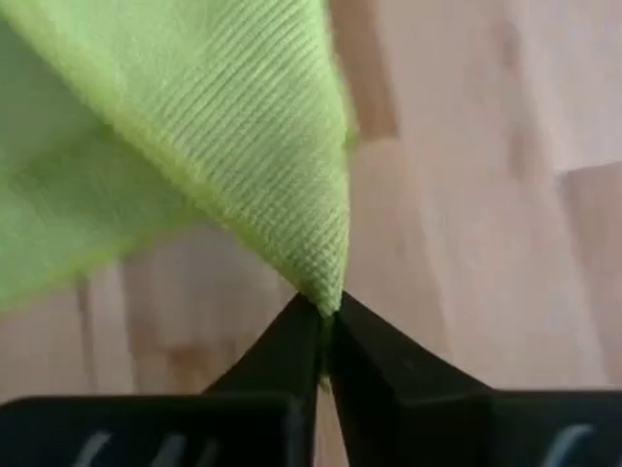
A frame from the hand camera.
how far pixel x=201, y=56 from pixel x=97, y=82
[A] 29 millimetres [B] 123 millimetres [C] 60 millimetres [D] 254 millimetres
A
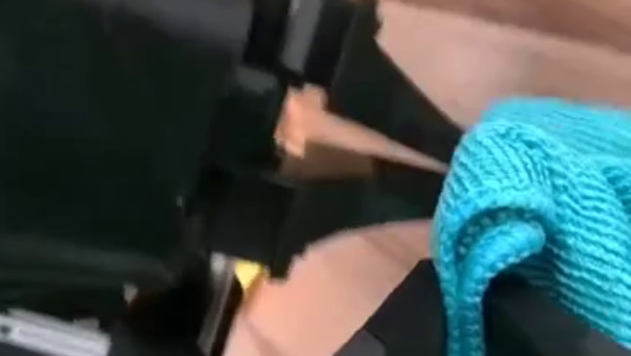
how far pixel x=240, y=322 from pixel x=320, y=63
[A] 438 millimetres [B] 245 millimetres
B
